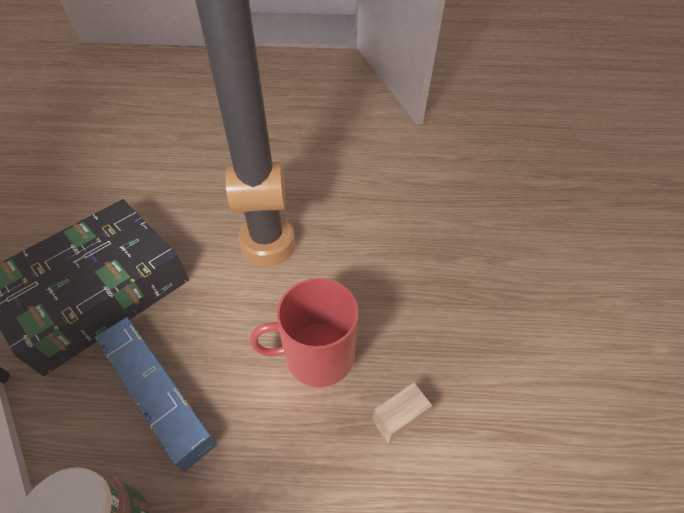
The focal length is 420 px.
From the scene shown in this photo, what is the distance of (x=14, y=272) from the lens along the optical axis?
553mm

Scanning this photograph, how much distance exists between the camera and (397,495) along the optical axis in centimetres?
45.1

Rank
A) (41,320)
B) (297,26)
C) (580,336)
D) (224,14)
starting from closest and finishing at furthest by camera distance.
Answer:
(224,14) < (41,320) < (580,336) < (297,26)

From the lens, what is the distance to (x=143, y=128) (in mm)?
859

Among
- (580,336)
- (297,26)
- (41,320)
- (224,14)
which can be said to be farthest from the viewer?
(297,26)

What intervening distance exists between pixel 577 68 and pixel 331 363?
0.994 metres

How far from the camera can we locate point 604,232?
0.692 m

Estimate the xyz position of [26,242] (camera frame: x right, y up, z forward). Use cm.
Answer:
(-50.0, 2.2, 66.7)

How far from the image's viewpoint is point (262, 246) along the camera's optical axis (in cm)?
62.0

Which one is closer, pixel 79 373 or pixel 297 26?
pixel 79 373

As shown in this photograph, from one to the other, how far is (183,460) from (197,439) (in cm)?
2.4

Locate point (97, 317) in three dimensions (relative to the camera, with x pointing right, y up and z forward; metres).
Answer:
(-0.313, -0.078, 0.536)

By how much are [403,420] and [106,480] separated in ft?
0.963

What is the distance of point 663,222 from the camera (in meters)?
0.706

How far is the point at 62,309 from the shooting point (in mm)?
518

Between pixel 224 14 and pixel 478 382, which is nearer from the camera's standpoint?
pixel 224 14

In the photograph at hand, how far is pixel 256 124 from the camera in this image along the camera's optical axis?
47.9cm

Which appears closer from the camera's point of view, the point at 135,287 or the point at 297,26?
the point at 135,287

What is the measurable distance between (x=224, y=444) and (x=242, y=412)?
3.9 cm

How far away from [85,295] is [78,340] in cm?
5.9

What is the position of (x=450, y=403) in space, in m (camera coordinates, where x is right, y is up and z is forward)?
(0.132, -0.180, 0.512)

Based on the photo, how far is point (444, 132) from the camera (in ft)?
2.823

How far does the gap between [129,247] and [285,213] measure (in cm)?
24.6
